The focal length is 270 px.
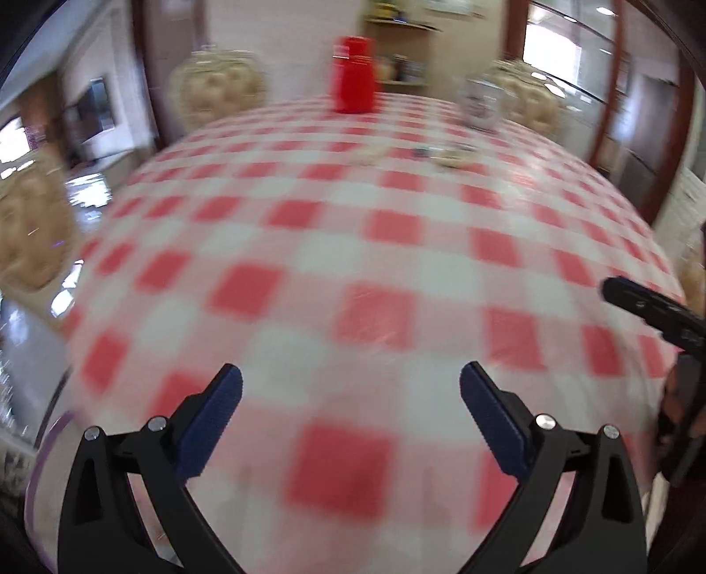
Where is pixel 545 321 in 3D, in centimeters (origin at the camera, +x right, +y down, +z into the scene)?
(17.3, 2.7, 19.8)

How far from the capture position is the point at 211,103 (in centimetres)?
91.3

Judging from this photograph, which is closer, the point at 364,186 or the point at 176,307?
the point at 176,307

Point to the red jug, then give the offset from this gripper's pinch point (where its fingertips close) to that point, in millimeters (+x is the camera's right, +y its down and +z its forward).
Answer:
(353, 74), offset (3, -599, 415)

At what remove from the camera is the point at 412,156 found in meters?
0.416

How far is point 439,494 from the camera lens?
0.392 ft

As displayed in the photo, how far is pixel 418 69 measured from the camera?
109.4cm

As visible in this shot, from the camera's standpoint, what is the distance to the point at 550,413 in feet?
0.474

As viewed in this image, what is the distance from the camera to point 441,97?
4.080 ft

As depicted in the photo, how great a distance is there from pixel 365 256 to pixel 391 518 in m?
0.209

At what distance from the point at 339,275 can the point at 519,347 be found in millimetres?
162

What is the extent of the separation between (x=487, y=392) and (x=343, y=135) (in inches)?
21.40

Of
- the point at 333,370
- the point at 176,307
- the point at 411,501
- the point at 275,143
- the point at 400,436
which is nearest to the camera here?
the point at 411,501

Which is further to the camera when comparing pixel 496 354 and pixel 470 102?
pixel 470 102

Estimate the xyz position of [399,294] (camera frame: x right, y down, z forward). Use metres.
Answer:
(0.039, 0.003, 0.218)

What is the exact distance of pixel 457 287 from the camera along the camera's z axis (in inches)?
8.81

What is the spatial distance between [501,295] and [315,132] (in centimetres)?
50.0

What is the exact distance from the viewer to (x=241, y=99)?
1.015 metres

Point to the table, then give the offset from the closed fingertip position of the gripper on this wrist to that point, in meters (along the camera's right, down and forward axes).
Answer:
(353, 247), offset (0.001, -0.075, 0.125)
